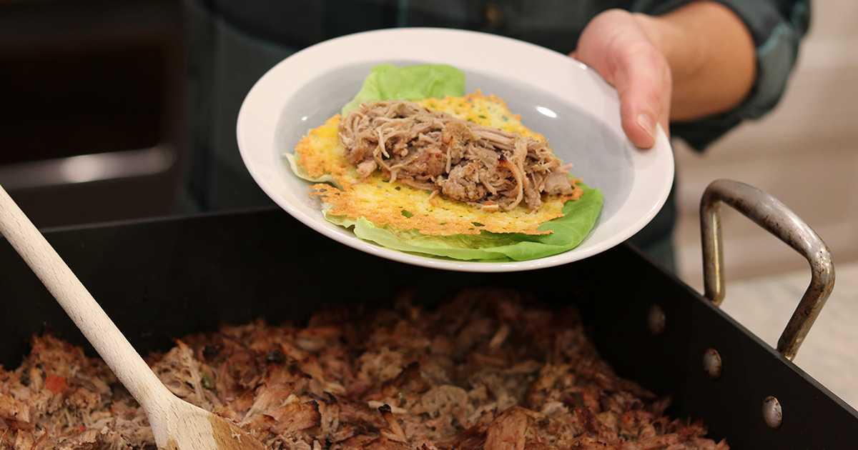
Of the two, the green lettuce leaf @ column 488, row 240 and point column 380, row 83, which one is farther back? Point column 380, row 83 lies farther out.
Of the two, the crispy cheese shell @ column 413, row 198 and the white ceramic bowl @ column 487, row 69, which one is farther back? The white ceramic bowl lies farther out.
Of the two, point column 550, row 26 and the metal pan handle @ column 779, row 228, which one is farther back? Point column 550, row 26 lies farther out.
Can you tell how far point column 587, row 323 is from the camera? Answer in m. 0.518 meters, roughly.
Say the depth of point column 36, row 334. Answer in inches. It's 17.4 inches away.
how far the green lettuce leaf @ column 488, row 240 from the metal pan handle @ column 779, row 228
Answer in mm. Close to 136 millimeters.
